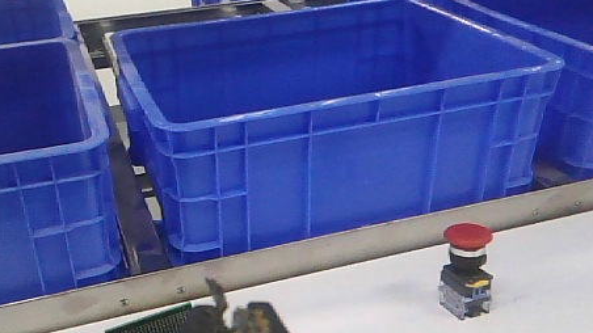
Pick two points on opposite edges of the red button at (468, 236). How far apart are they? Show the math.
Real span ≈ 3.9 cm
Endpoints: (444, 236), (492, 236)
Apparent span = 492 - 444 = 48 px
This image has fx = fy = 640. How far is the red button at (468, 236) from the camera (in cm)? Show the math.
Distance from the camera = focal length × real span / apparent span = 640 × 3.9 / 48 = 52.0 cm
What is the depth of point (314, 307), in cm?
60.6
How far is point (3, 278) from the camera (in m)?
0.583
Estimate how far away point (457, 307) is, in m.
0.566
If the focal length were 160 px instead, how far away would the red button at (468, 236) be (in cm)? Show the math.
Distance from the camera = focal length × real span / apparent span = 160 × 3.9 / 48 = 13.0 cm
